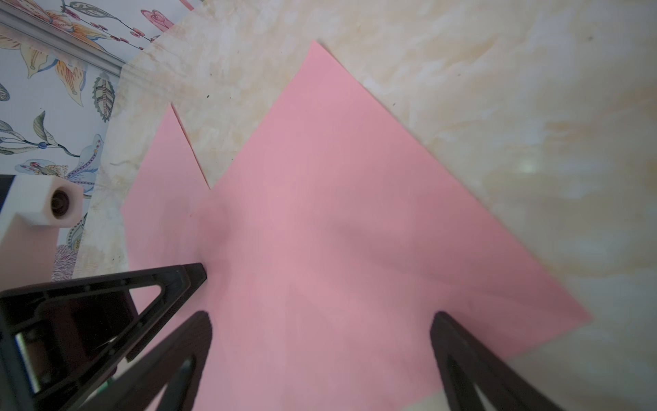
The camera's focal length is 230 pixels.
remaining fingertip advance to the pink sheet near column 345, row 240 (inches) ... 1.6
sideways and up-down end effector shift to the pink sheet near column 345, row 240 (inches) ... right: 0.5, up: 0.4
